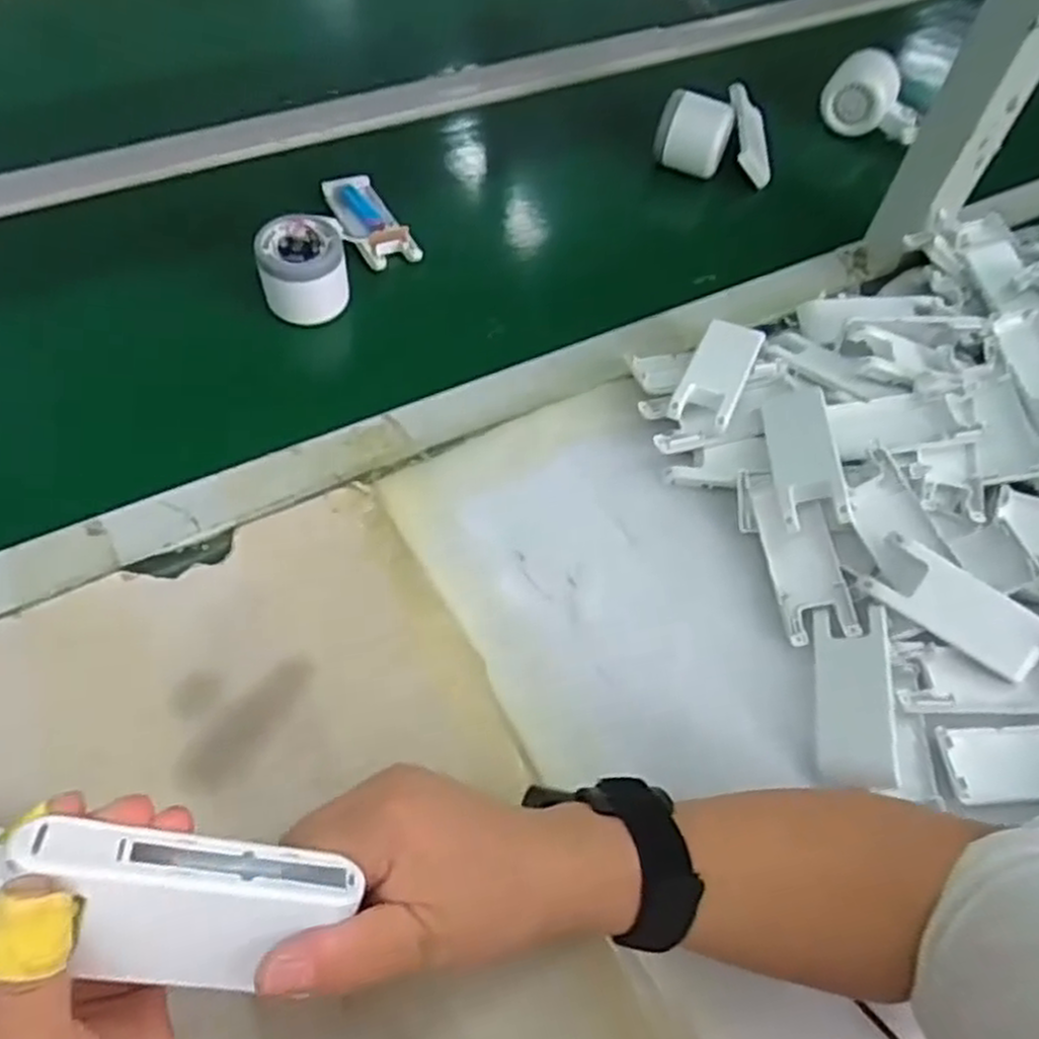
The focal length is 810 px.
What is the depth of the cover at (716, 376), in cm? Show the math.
Opposite edges: (724, 321), (679, 425)
Actual span ≈ 7.6 cm
Span in pixels = √((724 - 679)² + (425 - 321)²) = 113 px
Depth = focal length × actual span / span in pixels = 810 × 7.6 / 113 = 54.5 cm
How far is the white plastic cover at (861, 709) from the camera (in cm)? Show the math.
Opposite edges: (870, 604), (881, 791)
Actual span ≈ 10.3 cm
Span in pixels = √((881 - 870)² + (791 - 604)²) = 187 px
Depth = focal length × actual span / span in pixels = 810 × 10.3 / 187 = 44.6 cm
